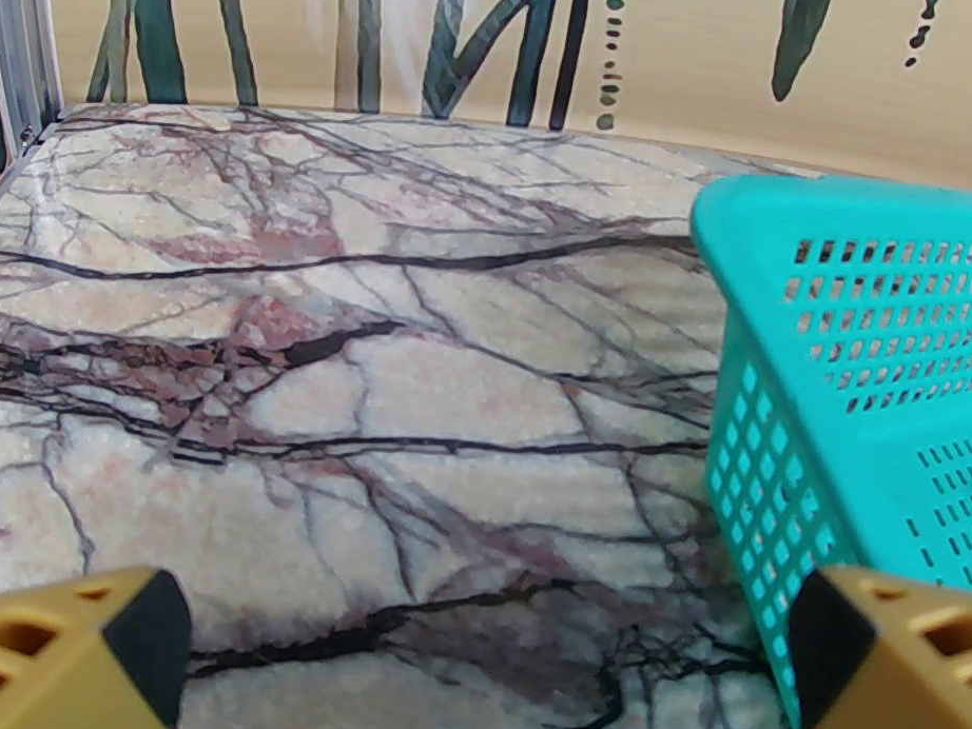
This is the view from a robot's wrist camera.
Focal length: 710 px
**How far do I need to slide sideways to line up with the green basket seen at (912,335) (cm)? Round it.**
Just about 18 cm right.

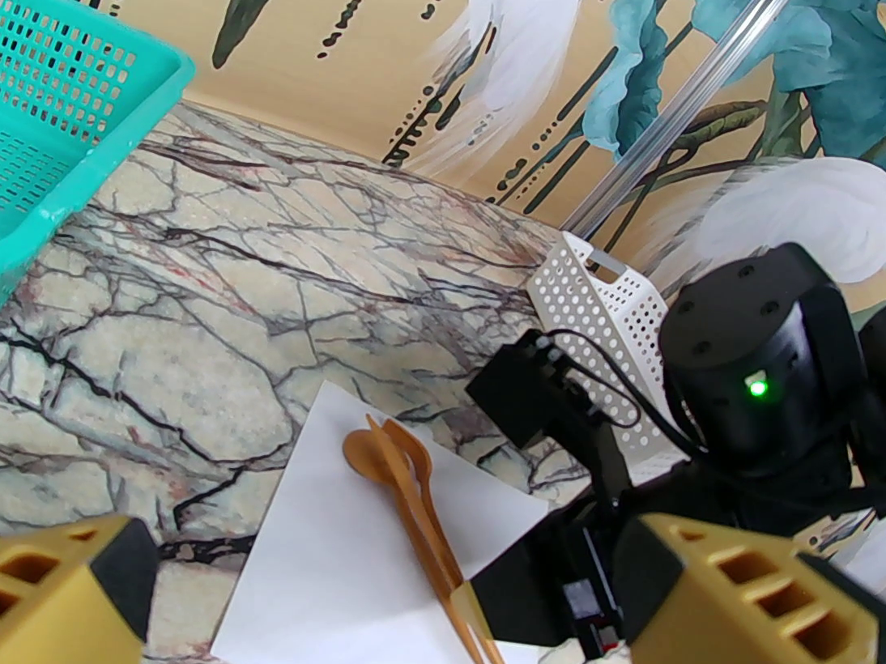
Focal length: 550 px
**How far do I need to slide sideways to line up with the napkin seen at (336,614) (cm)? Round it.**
Just about 2 cm left.

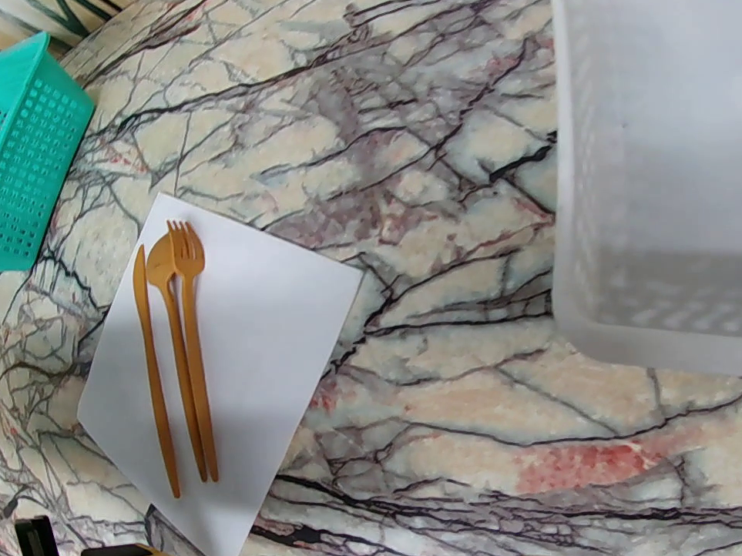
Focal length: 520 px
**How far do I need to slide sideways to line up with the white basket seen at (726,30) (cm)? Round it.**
Just about 20 cm right.

